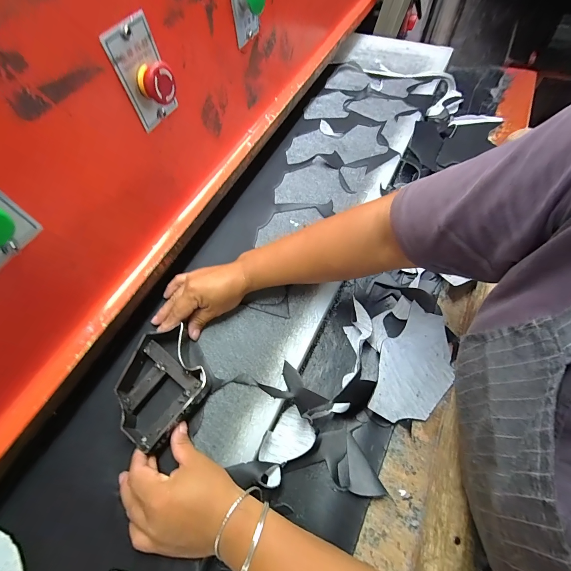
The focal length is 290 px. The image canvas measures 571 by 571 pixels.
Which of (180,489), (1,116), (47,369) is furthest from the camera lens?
(47,369)

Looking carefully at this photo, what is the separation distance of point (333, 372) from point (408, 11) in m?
1.234

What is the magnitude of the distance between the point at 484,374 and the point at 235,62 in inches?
19.63

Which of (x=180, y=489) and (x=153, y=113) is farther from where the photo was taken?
(x=153, y=113)

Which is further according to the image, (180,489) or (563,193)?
(180,489)

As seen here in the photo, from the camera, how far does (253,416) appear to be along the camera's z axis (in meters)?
0.365

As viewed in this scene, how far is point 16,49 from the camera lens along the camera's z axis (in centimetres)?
21.3

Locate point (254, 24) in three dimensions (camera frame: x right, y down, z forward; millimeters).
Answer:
(-45, -382, 424)

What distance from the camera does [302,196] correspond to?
543 millimetres

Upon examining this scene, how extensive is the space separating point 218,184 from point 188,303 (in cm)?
20.4

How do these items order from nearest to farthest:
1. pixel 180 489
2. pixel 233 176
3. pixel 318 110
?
pixel 180 489, pixel 233 176, pixel 318 110

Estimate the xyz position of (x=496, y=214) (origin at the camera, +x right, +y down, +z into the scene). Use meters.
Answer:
(0.161, -0.054, 0.220)

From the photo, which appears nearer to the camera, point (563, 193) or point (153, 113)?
point (563, 193)

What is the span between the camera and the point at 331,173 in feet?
1.860

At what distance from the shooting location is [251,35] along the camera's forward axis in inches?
16.79

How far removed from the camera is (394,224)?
31.7cm

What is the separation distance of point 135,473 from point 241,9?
1.912 feet

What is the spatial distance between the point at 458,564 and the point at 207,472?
0.256 meters

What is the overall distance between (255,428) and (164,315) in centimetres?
20.1

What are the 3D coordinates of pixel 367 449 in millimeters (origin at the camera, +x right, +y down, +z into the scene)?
(102, 204, 361)

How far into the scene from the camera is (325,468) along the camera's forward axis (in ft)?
1.175

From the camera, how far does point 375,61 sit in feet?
2.450

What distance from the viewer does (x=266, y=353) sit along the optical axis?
403 mm
